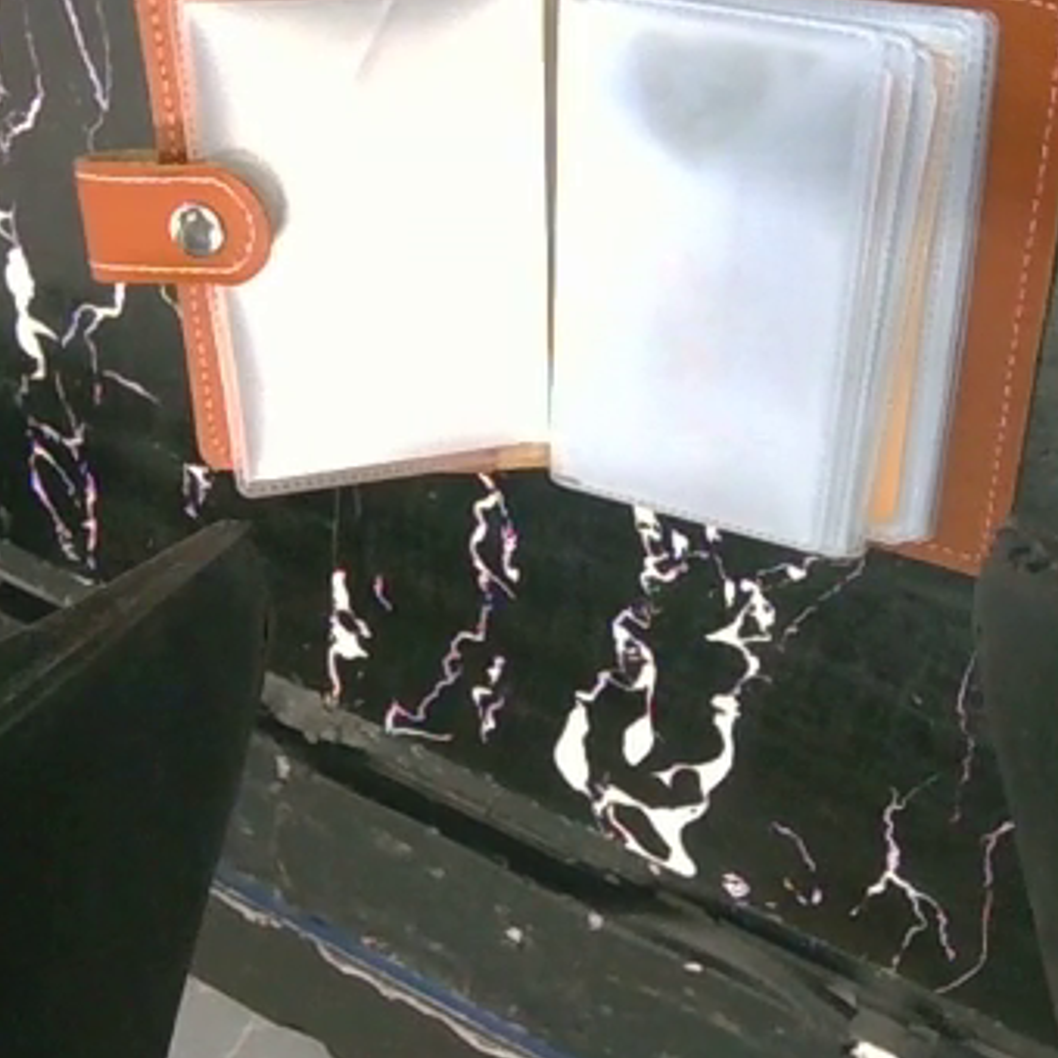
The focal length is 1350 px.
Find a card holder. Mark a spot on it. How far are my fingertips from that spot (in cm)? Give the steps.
Where the fingertips would meet: at (616, 548), depth ≈ 14.9 cm
Card holder: at (773, 222), depth ≈ 21.7 cm
Ahead = object depth − fingertip depth = 21.7 − 14.9 = 6.8 cm
Right of the fingertips ≈ 2.4 cm
Down from the fingertips ≈ -4.4 cm
Distance = √(ahead² + right² + down²) = √(6.8² + 2.4² + (-4.4)²) = 8.4 cm
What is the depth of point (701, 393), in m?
0.24
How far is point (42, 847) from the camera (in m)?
0.09
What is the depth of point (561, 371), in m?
0.25
